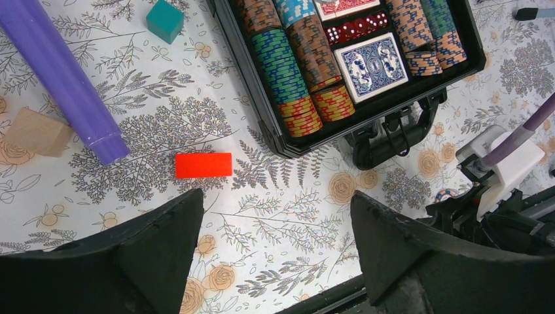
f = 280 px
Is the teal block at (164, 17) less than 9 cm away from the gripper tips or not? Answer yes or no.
No
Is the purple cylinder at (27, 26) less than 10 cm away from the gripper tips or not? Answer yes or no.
No
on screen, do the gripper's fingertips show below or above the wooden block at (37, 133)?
Below
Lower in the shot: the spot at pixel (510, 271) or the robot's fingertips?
The spot at pixel (510, 271)
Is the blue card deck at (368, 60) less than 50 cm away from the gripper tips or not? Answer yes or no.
Yes
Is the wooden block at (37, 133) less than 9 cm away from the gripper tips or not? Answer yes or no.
No
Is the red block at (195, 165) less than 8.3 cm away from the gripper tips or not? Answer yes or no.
No
